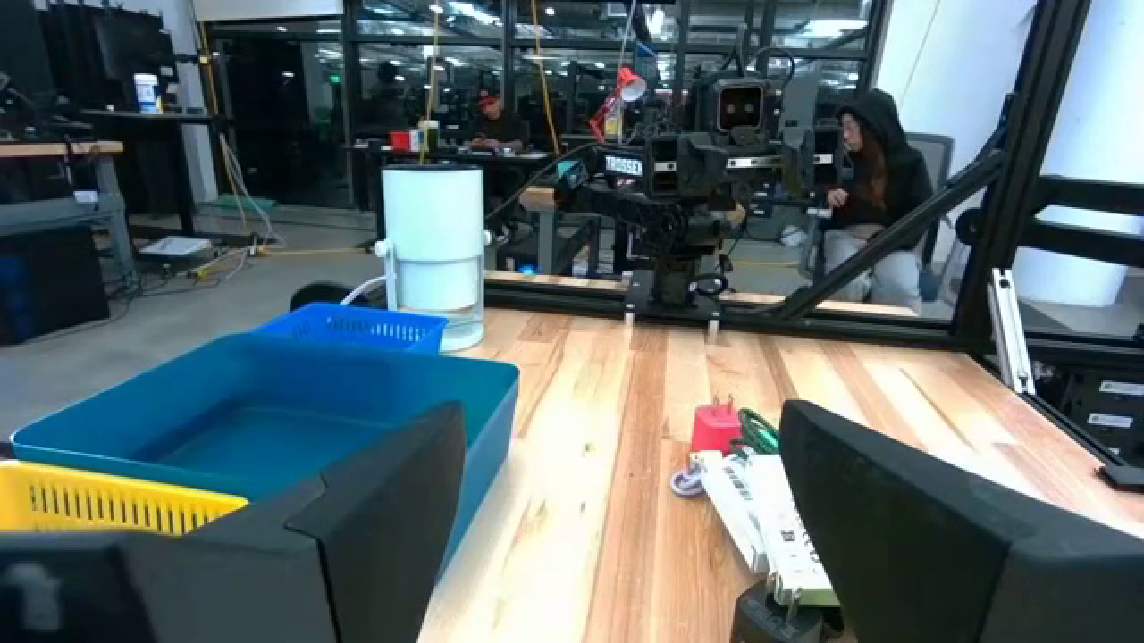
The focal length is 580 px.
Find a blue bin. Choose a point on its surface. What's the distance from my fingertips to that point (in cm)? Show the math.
Where the fingertips would meet: pixel (629, 428), depth ≈ 11.0 cm
Blue bin: pixel (324, 322), depth ≈ 58.1 cm
Ahead = object depth - fingertip depth = 58.1 - 11.0 = 47.1 cm
Right of the fingertips ≈ -26.3 cm
Down from the fingertips ≈ -2.4 cm
Total distance = sqrt(ahead^2 + right^2 + down^2) = sqrt(47.1^2 + (-26.3)^2 + (-2.4)^2) = 54.0 cm
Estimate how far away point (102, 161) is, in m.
3.112
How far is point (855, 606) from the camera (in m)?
0.085
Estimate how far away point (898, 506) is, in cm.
7.4
